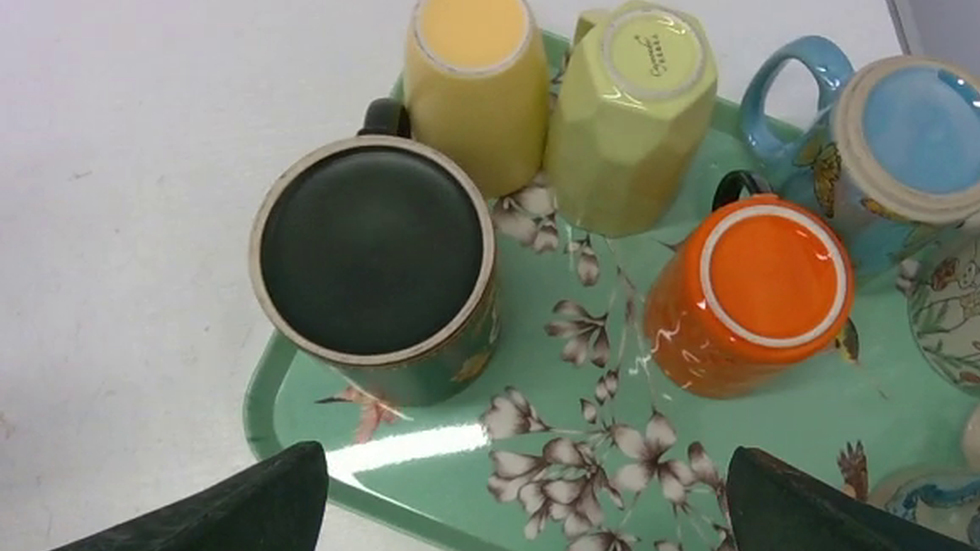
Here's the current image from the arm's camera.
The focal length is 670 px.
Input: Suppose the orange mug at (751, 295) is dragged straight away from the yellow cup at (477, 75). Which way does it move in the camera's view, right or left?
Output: right
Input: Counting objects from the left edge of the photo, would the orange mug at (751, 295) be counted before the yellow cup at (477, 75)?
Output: no
